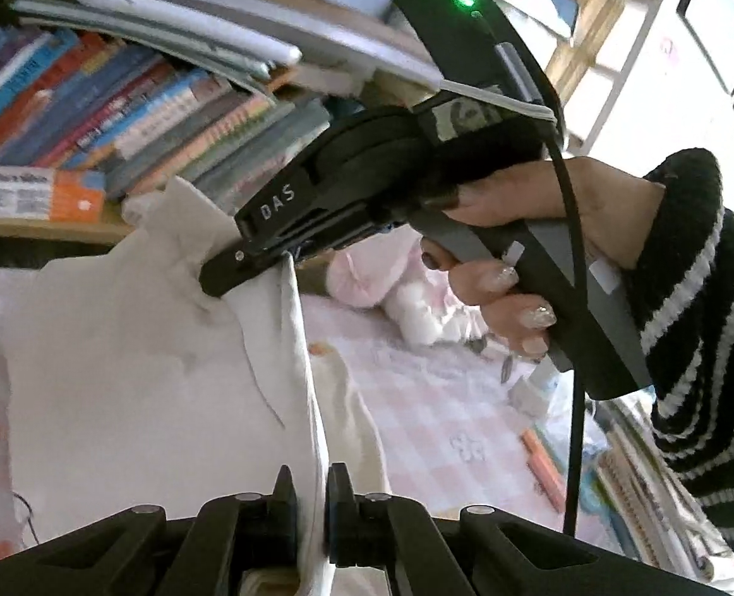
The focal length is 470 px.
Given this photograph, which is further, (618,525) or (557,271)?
(618,525)

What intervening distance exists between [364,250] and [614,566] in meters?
0.509

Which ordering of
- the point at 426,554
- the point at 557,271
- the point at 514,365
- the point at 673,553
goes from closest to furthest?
the point at 426,554 < the point at 557,271 < the point at 673,553 < the point at 514,365

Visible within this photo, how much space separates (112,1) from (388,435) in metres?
0.444

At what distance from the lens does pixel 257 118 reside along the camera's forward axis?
511mm

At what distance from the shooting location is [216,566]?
0.063 meters

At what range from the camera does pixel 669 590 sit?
5.5cm

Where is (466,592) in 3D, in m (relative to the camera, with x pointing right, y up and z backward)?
(0.016, -0.043, -0.059)

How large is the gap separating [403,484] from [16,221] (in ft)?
1.437

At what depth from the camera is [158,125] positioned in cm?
46.4

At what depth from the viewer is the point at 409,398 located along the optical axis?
17.95 inches

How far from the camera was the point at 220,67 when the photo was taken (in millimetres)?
441

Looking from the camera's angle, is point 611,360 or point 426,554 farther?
point 611,360

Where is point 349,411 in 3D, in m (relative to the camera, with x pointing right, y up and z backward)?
(-0.014, -0.096, -0.391)

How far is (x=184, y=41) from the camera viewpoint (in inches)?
15.05

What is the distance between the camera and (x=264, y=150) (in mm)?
536

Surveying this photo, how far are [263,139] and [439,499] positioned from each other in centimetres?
42.9

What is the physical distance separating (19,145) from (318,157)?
0.421m

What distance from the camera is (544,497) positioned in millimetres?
409

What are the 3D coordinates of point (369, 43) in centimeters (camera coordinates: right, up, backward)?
(1.1, 31.4, -52.3)

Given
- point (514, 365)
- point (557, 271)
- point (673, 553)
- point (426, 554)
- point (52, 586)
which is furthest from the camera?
point (514, 365)

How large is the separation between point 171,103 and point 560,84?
0.511 m
